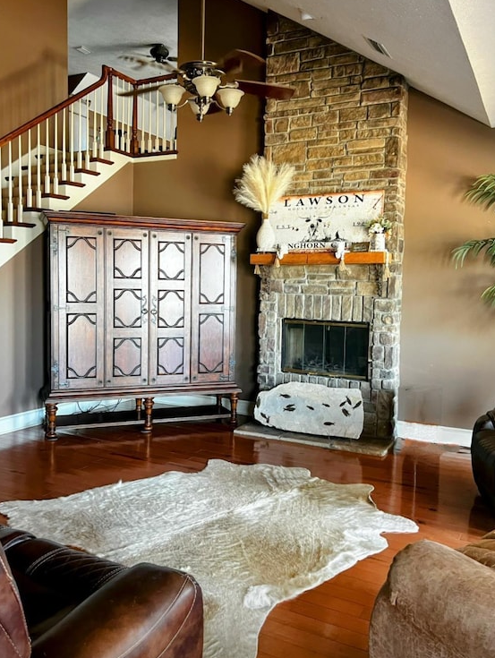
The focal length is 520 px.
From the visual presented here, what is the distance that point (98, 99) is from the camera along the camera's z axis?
7.95 m

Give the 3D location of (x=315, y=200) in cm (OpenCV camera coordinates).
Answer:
(69, -131, 531)

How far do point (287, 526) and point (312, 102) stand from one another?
4.11m

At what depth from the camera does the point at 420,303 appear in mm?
5068

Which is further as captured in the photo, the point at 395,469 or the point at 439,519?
the point at 395,469

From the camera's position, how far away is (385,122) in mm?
4916

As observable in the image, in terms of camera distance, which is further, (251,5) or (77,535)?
(251,5)

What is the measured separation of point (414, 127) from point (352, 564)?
3980mm

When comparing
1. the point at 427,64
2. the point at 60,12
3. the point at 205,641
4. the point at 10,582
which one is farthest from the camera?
the point at 60,12

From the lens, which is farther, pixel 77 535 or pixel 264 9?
pixel 264 9

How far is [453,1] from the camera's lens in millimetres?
2659

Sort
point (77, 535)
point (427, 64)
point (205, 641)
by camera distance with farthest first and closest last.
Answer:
1. point (427, 64)
2. point (77, 535)
3. point (205, 641)

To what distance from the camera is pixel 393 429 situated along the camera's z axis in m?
5.10

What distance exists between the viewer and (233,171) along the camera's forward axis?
231 inches

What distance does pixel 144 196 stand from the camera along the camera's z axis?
6.31 meters

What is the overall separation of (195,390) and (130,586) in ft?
13.2

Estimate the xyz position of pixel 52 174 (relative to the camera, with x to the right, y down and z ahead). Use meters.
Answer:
(-2.17, -1.72, 5.73)

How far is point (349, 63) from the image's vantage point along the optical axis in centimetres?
506

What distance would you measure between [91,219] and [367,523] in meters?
3.52

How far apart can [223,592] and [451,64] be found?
356cm

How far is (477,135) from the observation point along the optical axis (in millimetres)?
4713

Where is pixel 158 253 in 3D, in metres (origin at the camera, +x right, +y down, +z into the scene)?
(-0.89, -0.75, 5.19)

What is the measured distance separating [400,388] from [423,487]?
1379 mm
